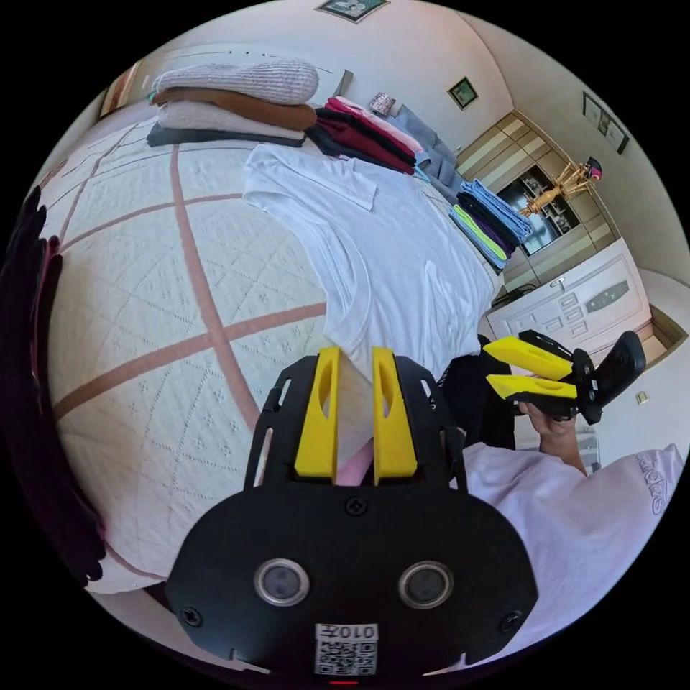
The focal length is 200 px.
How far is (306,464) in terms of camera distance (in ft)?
0.206

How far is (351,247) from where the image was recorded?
0.816 ft

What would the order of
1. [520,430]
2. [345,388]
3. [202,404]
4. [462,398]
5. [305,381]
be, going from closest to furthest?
1. [305,381]
2. [202,404]
3. [345,388]
4. [462,398]
5. [520,430]

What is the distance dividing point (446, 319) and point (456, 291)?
99 mm

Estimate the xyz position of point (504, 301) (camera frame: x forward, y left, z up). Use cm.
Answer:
(218.7, -211.4, 67.9)

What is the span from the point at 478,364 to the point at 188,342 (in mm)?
519

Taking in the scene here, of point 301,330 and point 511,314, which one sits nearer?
point 301,330

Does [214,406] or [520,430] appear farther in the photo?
[520,430]

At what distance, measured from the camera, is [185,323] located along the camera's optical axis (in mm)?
128

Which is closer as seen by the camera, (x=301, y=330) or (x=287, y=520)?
(x=287, y=520)

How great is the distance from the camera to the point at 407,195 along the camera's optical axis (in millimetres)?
520

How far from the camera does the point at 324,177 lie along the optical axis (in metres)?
0.305

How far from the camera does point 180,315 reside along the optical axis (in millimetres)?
127

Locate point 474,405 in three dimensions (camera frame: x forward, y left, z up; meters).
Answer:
(0.366, -0.266, -0.110)

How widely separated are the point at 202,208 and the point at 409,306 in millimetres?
297

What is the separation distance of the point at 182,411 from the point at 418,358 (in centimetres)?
25.7

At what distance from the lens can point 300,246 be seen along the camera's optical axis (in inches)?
8.17

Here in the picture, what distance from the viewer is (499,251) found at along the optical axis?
0.704 m

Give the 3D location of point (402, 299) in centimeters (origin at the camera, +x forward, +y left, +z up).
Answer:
(26.9, -7.7, 7.3)

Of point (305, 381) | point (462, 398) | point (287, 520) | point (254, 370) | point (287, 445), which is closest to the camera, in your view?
point (287, 520)

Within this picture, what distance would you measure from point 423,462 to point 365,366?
0.138 meters

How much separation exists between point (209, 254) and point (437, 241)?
48.9 centimetres

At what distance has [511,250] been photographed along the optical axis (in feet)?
2.185
